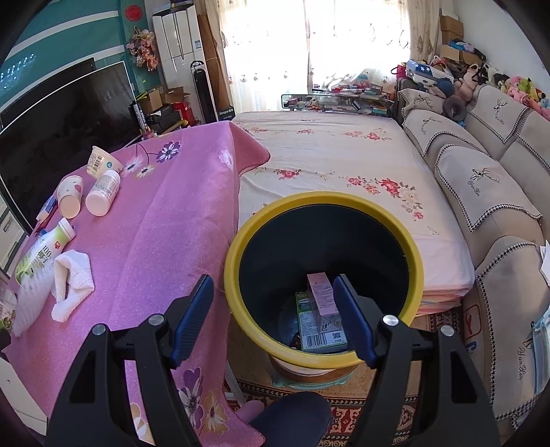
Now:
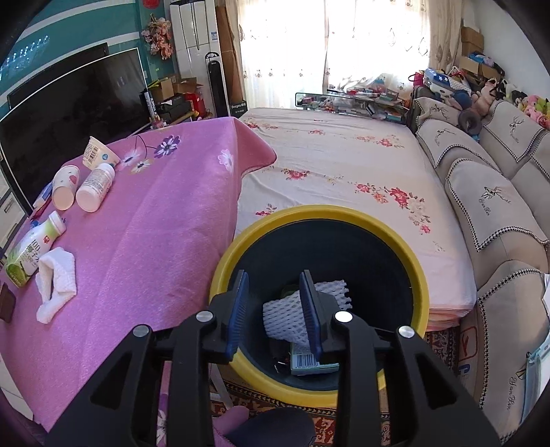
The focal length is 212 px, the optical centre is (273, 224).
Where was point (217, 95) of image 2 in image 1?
[204, 102]
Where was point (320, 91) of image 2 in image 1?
[306, 91]
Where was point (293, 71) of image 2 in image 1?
[277, 73]
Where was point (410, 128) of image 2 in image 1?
[396, 120]
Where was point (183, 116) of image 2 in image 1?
[173, 125]
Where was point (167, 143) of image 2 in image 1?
[168, 148]
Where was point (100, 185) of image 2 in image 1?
[109, 189]
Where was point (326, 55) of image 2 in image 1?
[308, 56]
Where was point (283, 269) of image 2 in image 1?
[286, 254]
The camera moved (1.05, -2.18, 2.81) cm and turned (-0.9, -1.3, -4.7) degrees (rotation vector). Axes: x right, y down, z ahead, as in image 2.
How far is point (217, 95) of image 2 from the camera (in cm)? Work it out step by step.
In image 1: (204, 102)
Lens distortion: too large to triangulate
Depth by eye ≈ 198.3 cm
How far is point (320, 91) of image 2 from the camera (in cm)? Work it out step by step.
In image 1: (306, 91)
Lens distortion: too large to triangulate
Depth by eye ≈ 220.8 cm
